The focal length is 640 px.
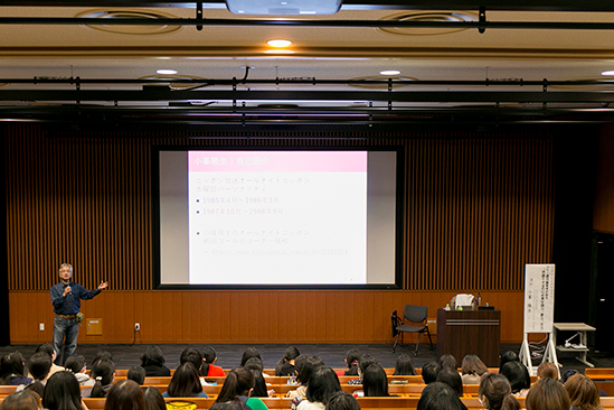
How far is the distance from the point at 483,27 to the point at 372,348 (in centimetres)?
835

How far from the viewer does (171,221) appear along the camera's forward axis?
1175 cm

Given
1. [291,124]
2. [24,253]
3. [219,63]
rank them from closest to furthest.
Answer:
[219,63] → [291,124] → [24,253]

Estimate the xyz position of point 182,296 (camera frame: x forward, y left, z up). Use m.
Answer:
(11.75, 2.33, -1.71)

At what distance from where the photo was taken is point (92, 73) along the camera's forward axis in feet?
25.8

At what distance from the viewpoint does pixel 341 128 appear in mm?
10377

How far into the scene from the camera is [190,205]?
1172 cm

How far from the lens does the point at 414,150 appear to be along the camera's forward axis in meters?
12.1

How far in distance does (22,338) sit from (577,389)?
10.1 metres

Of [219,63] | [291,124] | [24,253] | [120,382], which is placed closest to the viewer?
[120,382]

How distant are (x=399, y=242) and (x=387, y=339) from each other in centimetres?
185

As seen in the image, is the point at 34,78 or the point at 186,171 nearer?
the point at 34,78

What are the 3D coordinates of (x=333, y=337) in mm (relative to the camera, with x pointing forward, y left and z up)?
(11887, -499, -2489)

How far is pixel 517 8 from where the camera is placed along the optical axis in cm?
393

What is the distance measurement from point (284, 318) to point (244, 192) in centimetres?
248

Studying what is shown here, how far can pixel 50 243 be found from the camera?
11669mm

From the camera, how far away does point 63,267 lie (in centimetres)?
906

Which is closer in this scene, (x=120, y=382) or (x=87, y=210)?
(x=120, y=382)

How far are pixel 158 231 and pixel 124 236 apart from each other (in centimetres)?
66

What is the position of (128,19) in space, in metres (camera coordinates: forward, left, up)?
(3.93, 1.11, 1.15)

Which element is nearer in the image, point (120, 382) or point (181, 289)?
point (120, 382)

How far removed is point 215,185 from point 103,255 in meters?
2.50

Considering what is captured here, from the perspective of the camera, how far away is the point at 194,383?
5160mm
